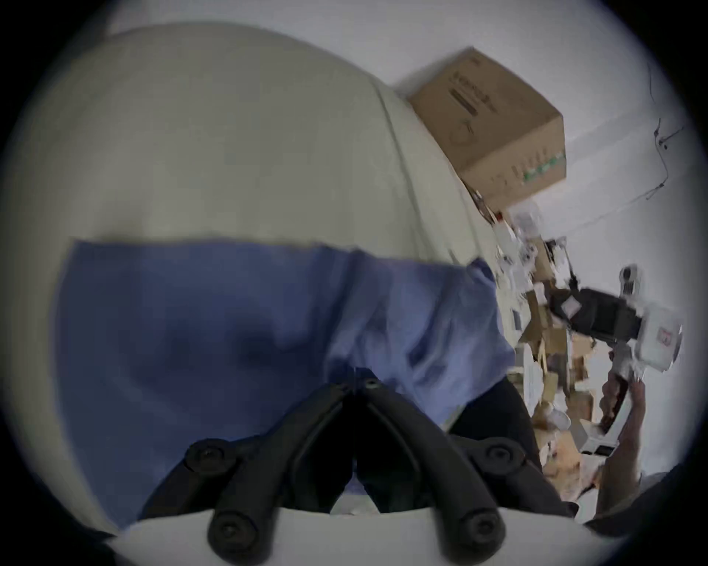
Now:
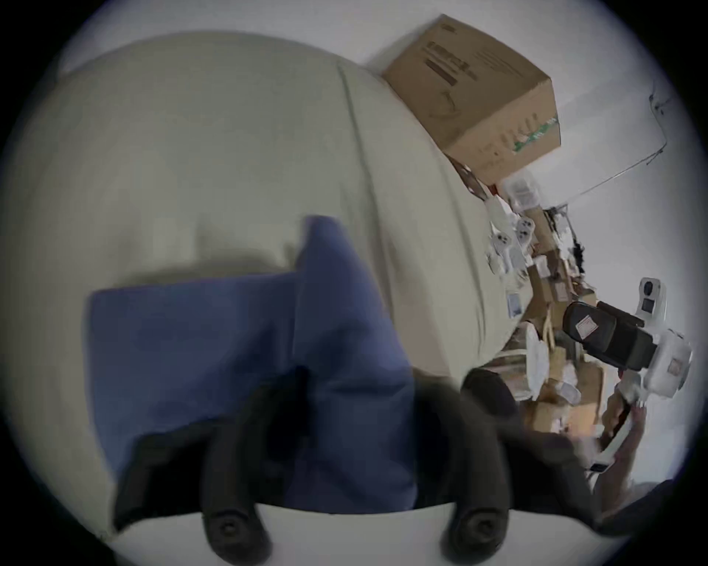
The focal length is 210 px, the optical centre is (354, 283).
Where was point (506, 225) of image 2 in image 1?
[511, 248]
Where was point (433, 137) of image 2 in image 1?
[451, 163]
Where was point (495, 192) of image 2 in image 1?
[501, 218]
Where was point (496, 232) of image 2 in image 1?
[502, 254]
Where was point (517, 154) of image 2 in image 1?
[525, 185]
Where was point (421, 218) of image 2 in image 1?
[448, 227]
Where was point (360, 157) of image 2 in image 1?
[402, 167]
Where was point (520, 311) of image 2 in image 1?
[520, 328]
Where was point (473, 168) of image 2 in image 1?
[483, 194]
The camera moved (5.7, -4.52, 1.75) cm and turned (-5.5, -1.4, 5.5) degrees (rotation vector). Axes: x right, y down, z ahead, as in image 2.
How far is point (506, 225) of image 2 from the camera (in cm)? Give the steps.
In image 1: (511, 248)
Lens distortion: too large to triangulate
Depth ≈ 57.2 cm
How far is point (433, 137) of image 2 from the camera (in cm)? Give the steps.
In image 1: (451, 163)
Lens distortion: too large to triangulate
Depth ≈ 57.4 cm
